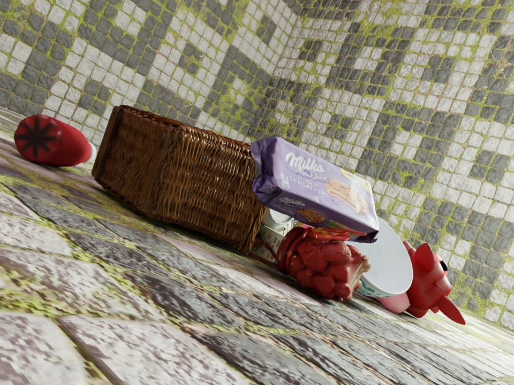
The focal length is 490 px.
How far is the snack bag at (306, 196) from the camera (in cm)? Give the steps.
Edge pixels: (253, 159), (378, 221)
True size parallel to the image plane ~ 19.4 cm
Apparent size = sqrt((378 - 253)**2 + (221 - 159)**2) = 140 px
Depth = focal length * true size / apparent size = 490 * 19.4 / 140 = 67.9 cm
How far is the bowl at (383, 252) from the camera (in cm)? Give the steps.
Edge pixels: (378, 216), (395, 295)
True size parallel to the image plane ~ 12.7 cm
Apparent size = sqrt((395 - 378)**2 + (295 - 216)**2) = 81 px
Depth = focal length * true size / apparent size = 490 * 12.7 / 81 = 76.8 cm
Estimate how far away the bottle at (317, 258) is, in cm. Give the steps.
Edge pixels: (284, 237), (359, 284)
True size parallel to the image plane ~ 11.7 cm
Apparent size = sqrt((359 - 284)**2 + (284 - 237)**2) = 89 px
Depth = focal length * true size / apparent size = 490 * 11.7 / 89 = 64.4 cm
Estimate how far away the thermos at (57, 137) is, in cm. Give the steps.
Edge pixels: (14, 132), (92, 151)
True size parallel to the image plane ~ 13.7 cm
Apparent size = sqrt((92 - 14)**2 + (151 - 132)**2) = 80 px
Depth = focal length * true size / apparent size = 490 * 13.7 / 80 = 83.9 cm
